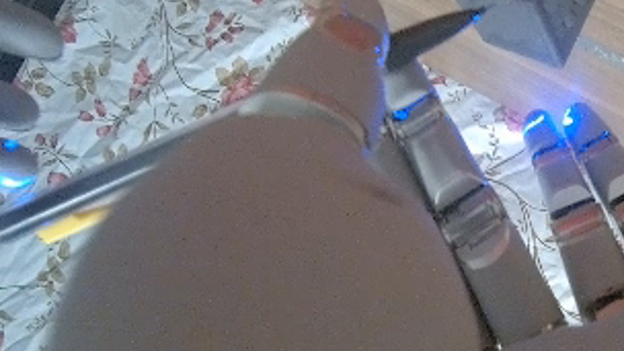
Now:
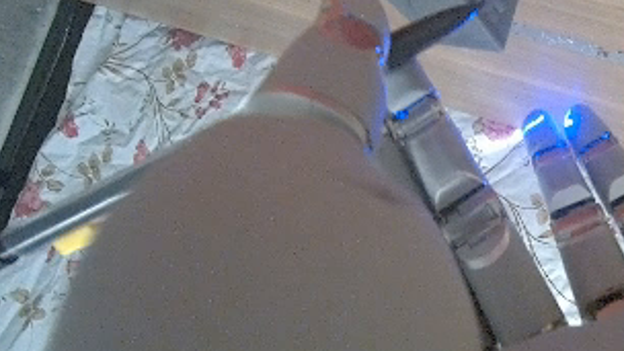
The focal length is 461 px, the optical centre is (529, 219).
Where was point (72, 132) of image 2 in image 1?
[70, 37]
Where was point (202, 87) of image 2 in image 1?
[215, 16]
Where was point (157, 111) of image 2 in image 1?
[164, 32]
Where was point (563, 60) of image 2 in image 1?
[610, 75]
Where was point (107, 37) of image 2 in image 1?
out of view
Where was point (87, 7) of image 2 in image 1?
out of view
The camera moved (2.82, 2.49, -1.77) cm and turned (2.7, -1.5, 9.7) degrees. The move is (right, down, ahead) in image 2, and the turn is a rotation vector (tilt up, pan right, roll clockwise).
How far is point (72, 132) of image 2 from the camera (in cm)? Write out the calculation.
In image 1: (70, 37)
Lens distortion: small, but non-square pixels can throw off triangulation
Depth by eye ≈ 67.1 cm
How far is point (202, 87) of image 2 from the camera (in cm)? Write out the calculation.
In image 1: (215, 16)
Lens distortion: small, but non-square pixels can throw off triangulation
Depth by eye ≈ 65.7 cm
